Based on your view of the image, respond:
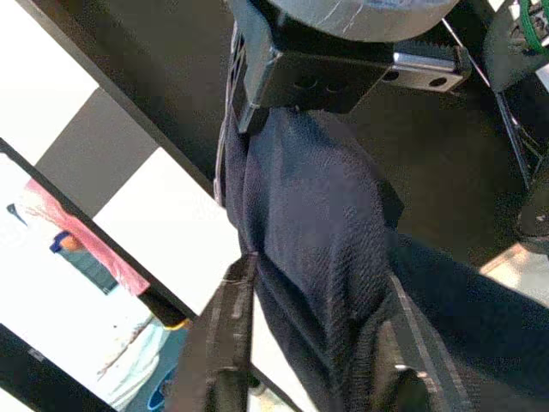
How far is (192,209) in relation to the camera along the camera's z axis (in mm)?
916

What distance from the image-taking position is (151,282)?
967mm

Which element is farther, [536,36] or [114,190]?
[114,190]

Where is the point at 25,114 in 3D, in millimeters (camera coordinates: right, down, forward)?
(-626, -228, 866)

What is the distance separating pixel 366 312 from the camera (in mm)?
74

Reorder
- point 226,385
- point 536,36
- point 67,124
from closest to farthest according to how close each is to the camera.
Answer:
point 226,385 < point 536,36 < point 67,124

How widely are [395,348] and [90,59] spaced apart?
95.8 centimetres

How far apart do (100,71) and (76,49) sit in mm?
73

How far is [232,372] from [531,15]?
81.7 cm

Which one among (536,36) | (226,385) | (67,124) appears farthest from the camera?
(67,124)

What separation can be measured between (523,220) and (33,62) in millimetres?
1126

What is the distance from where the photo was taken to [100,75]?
0.822 metres

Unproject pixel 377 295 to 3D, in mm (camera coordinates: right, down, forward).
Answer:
(22, 20, 74)

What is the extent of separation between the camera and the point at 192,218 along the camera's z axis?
36.29 inches

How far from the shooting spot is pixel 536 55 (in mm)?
640

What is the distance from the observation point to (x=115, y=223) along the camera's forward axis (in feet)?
3.063

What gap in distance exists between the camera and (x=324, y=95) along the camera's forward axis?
0.119 meters

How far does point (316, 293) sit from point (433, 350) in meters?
0.027

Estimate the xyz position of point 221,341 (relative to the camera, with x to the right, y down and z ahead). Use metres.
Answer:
(-0.011, 0.028, 0.071)

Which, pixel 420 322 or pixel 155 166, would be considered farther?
pixel 155 166

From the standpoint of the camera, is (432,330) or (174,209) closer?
(432,330)

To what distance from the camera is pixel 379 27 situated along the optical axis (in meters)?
0.081
